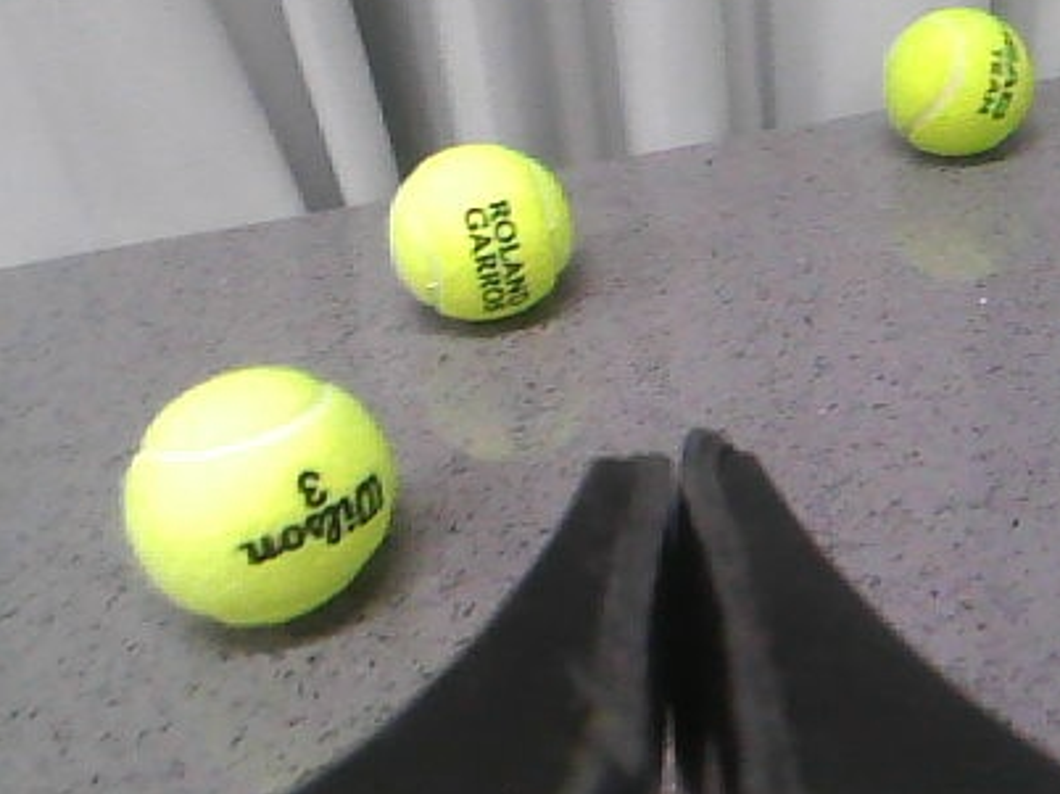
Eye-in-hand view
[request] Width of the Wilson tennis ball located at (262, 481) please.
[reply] Approximately 0.066m
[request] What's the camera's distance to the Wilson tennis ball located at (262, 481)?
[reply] Approximately 0.322m
